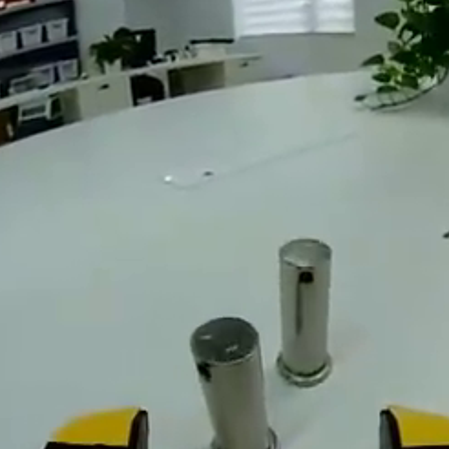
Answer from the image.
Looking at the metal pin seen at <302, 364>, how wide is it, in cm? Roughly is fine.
2 cm.
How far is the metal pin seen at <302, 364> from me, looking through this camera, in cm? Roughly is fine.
16 cm.
